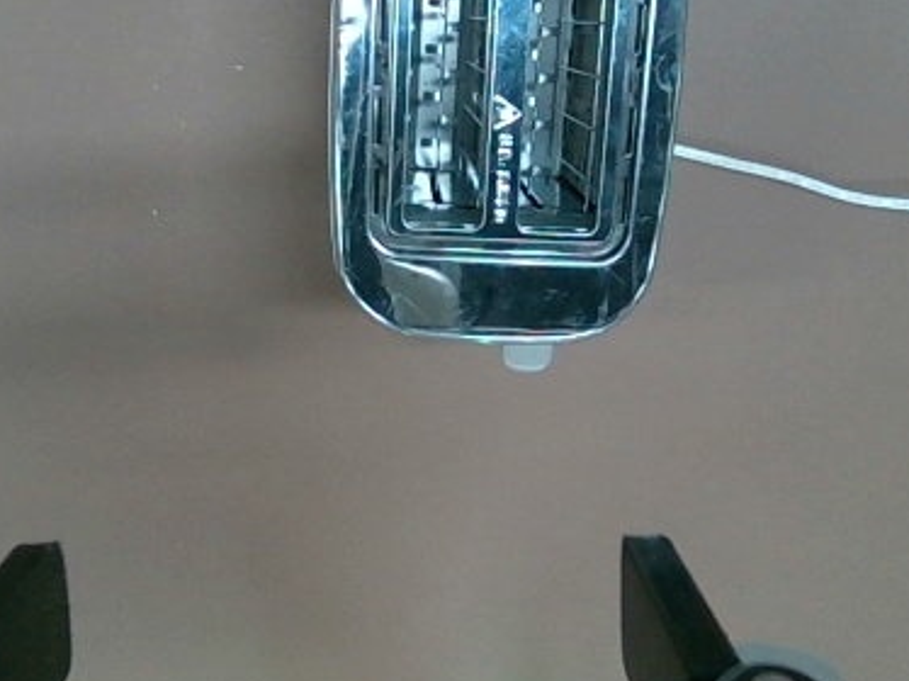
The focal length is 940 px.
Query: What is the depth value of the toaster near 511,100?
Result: 41.7cm
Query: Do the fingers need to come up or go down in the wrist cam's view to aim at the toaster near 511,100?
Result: up
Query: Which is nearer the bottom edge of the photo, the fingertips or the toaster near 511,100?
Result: the fingertips
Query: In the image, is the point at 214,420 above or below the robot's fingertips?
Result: above
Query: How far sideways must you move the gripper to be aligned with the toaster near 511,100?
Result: 6.0cm right
